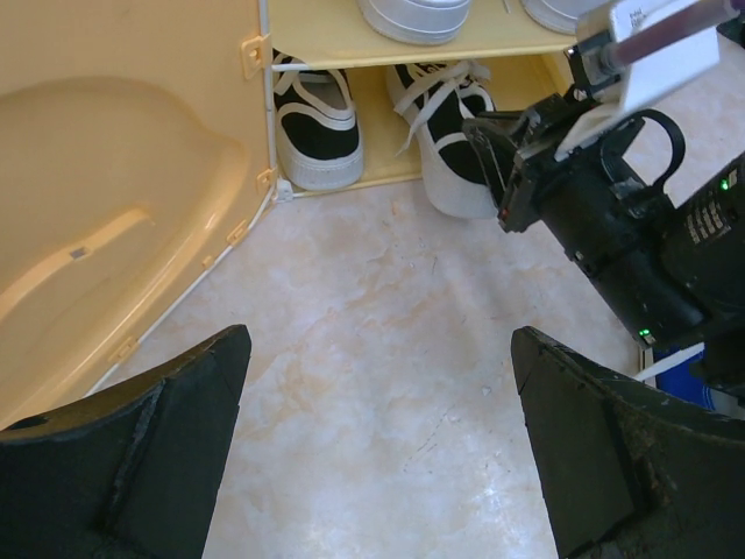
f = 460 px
Distance from the jaw tips to the black-and-white shoe at (319, 139) along the approach axis in centimetres?
It's 24.9 centimeters.
Is the target, the black-and-white shoe at (319, 139), left or right of where the fingers are?
That's left.
